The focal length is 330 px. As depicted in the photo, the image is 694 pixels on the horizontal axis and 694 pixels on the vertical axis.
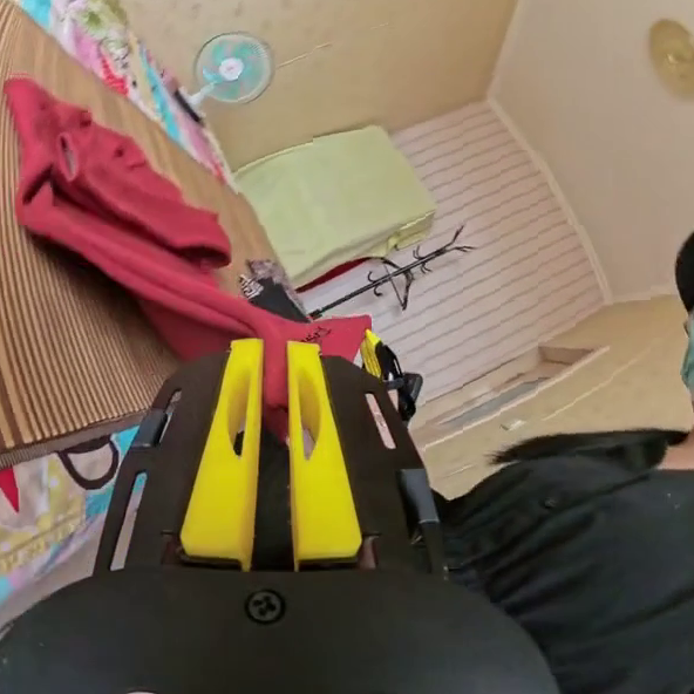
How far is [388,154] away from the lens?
2627mm

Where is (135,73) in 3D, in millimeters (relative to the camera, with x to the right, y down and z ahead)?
(-738, -1066, 821)

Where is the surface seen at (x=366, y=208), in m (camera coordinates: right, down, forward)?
(0.188, -1.128, 2.601)

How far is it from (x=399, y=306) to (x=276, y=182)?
1.53 meters

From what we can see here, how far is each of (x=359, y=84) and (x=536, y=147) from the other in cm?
194.6

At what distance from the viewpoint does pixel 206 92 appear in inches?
51.51

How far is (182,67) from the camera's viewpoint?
1288 mm

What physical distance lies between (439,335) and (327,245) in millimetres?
1318

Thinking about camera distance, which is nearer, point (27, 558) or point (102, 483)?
point (27, 558)

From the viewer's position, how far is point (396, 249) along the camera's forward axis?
9.791 feet

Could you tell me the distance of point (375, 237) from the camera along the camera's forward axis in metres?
2.69

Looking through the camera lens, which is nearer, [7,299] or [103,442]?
[7,299]

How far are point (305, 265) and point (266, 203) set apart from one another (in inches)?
24.27

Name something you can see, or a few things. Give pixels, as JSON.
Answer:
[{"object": "red long sleeve", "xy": [117, 215]}]

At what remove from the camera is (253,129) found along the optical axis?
6.903 ft

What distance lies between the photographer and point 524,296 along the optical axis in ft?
9.85

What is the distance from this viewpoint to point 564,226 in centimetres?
294.0

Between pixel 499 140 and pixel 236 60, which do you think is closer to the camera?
pixel 236 60
